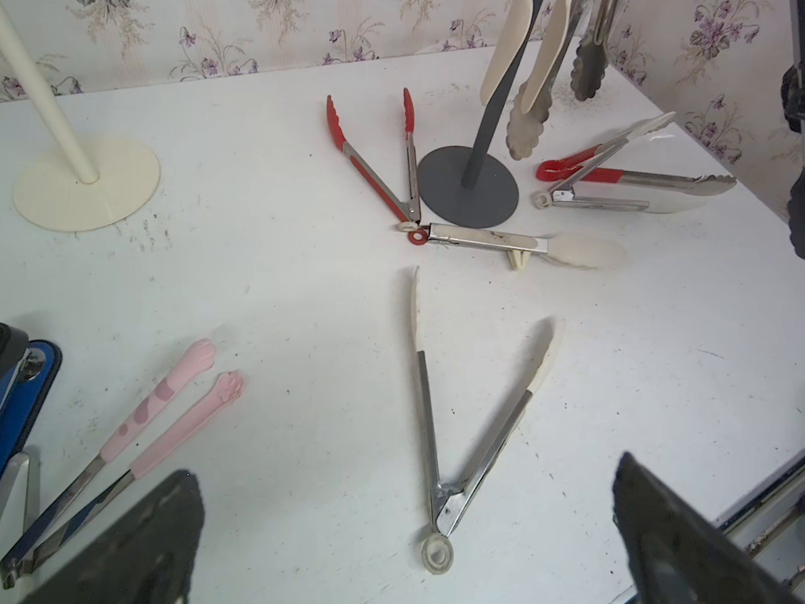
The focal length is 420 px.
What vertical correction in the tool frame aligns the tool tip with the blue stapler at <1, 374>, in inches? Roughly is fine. It's 5in down.
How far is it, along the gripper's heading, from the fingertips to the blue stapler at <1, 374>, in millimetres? Still 176mm.
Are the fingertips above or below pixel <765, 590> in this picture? In the picture, the fingertips are above pixel <765, 590>.
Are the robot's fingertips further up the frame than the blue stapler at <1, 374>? No.
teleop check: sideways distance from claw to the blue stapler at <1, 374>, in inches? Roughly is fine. Should be 12in left.
